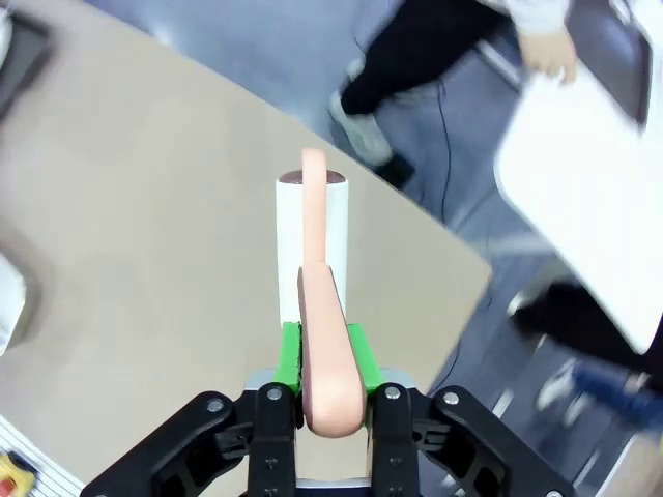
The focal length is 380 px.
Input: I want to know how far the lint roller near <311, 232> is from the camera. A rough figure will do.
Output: ~18 cm
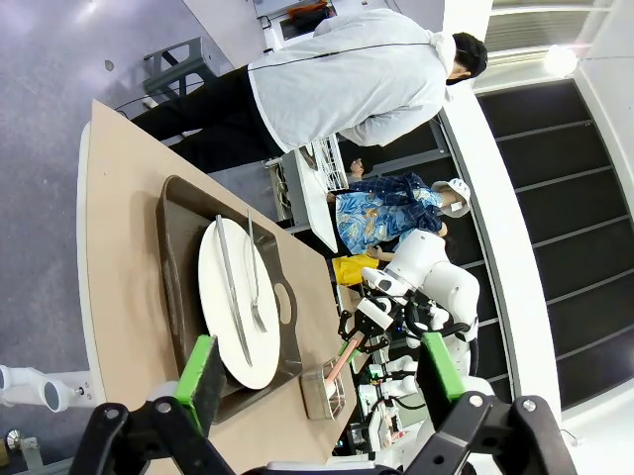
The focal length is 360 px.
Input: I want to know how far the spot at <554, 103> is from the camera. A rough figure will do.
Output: ~412 cm
